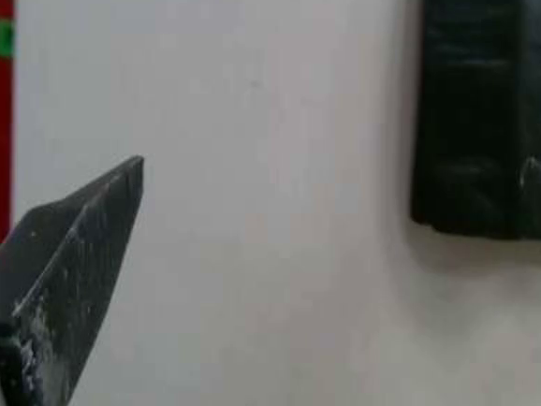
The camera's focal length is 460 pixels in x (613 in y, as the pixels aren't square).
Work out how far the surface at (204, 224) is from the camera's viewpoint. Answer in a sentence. The z-distance from the camera to the surface at (204, 224) is 49.7 cm.
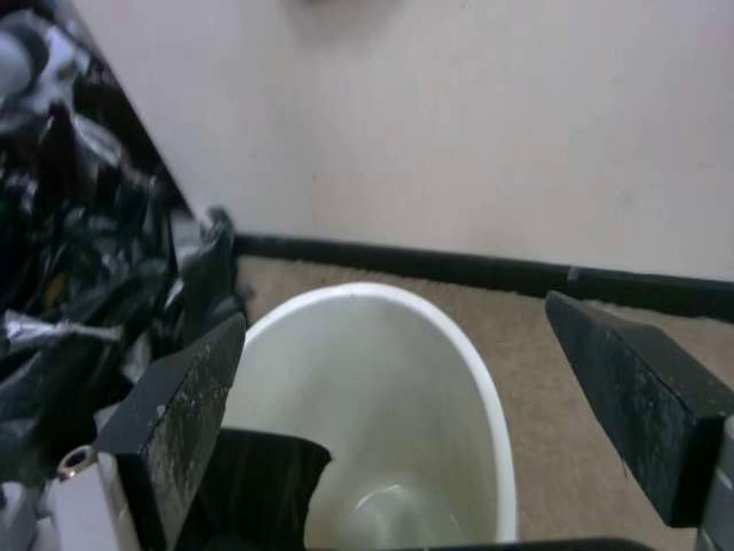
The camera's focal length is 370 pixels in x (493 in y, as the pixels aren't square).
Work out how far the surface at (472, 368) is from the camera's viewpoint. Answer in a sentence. The z-distance from the camera to the surface at (472, 368) is 27.6 cm.
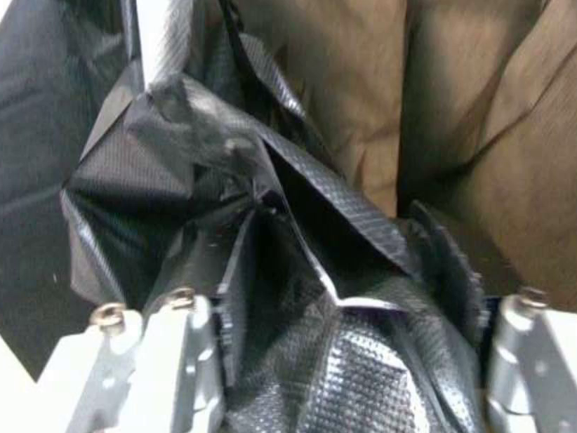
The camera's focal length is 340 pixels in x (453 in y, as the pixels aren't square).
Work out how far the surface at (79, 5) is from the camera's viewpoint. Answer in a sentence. The z-distance from the camera to the surface at (79, 5) is 18.0 cm.
